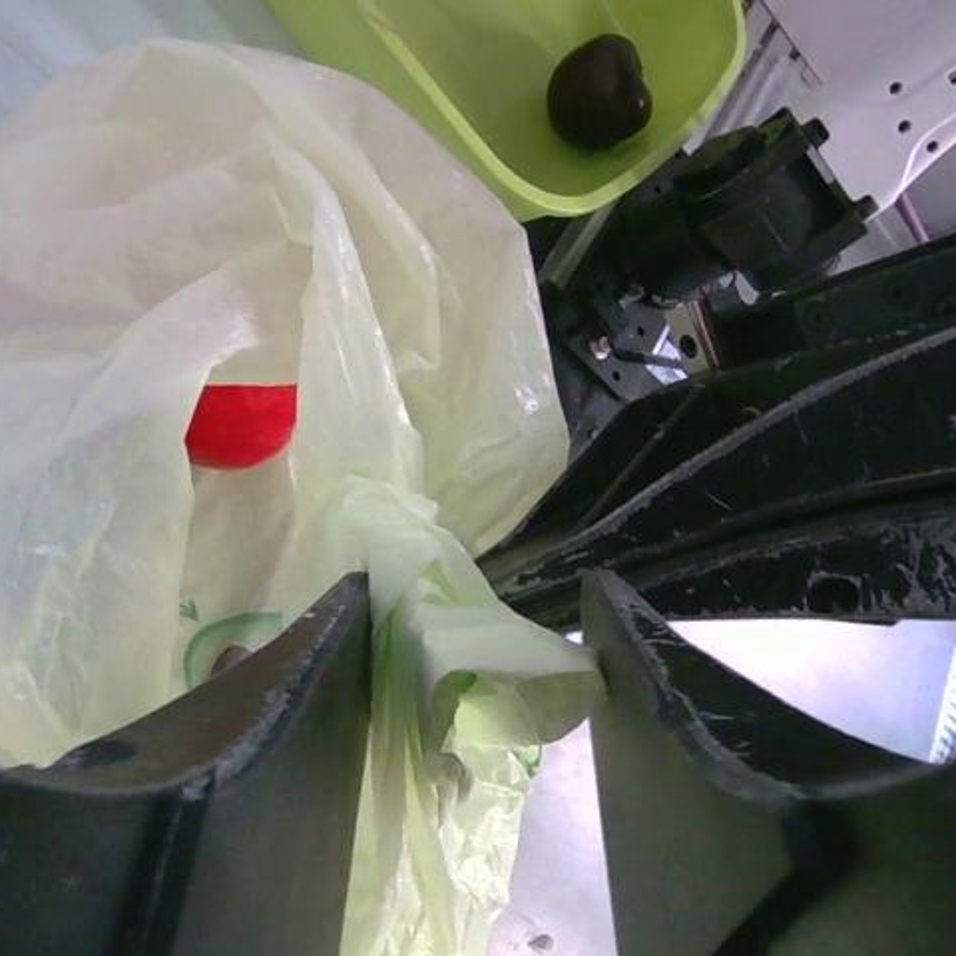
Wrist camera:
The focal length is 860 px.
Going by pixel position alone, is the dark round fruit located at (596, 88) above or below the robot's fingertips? above
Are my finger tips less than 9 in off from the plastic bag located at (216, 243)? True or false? true
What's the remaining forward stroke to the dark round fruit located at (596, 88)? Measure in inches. about 16.4 in
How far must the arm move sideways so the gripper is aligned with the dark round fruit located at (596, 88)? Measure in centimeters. 6.6 cm to the right
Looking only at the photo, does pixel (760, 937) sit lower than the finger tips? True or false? true
